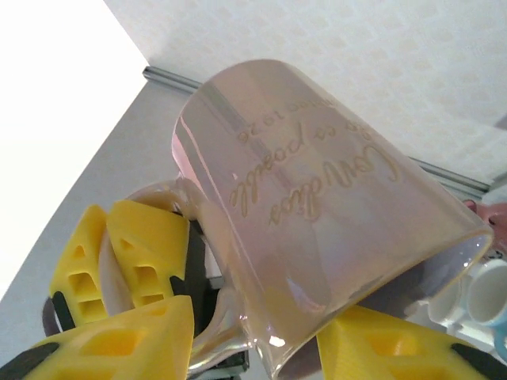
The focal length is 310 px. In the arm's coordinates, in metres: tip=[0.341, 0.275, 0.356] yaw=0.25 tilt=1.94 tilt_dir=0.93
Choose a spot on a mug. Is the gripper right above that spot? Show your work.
Mug: at (317, 213)
Where the gripper would land: (255, 312)
Offset right in the image ~ 0.026 m
Offset up in the image ~ -0.025 m, after correcting for the viewing angle (in raw pixels, the point is above the landing spot)
Image right, in the arm's axes = (cos(yaw), sin(yaw)) = (cos(0.25), sin(0.25)) = (0.969, 0.247)
Image up, in the arm's axes = (-sin(yaw), cos(yaw)) = (-0.247, 0.969)
Move = offset right * image right + offset up * image up = 0.026 * (0.969, 0.247) + (-0.025) * (-0.247, 0.969) = (0.031, -0.018) m
New position = tip + move = (0.341, 0.275) + (0.031, -0.018) = (0.372, 0.257) m
Length of the move = sqrt(0.031**2 + (-0.018)**2) = 0.036 m
Lined up (within 0.02 m)? 0.036 >= 0.02, so no
